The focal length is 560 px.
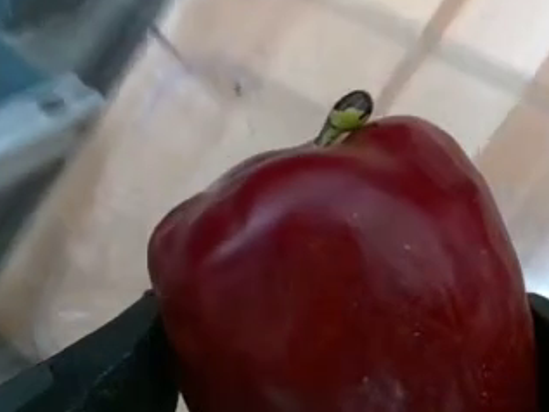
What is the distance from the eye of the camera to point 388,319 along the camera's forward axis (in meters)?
0.076

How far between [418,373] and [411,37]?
171 mm

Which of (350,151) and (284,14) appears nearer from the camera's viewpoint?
(350,151)

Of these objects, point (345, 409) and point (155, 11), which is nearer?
point (345, 409)

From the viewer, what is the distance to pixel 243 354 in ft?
0.260

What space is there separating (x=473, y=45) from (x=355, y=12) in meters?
0.048

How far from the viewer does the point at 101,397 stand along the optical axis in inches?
2.85

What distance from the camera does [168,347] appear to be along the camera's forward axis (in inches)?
3.65

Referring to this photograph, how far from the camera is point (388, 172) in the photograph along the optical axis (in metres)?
0.080

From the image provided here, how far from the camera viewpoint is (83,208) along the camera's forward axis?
24.5 cm

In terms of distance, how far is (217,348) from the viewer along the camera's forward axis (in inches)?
3.18

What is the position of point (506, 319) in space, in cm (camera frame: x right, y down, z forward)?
(3.4, 1.7, 8.2)

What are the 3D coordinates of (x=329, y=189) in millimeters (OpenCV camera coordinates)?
(8, -2, 78)

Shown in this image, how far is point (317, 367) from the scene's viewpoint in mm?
77

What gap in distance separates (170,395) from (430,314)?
4.8 centimetres

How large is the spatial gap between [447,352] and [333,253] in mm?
22

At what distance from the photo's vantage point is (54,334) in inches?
9.49

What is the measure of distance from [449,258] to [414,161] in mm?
15

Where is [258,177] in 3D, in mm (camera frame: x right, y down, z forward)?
(-2, -4, 82)

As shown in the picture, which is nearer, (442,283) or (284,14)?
(442,283)
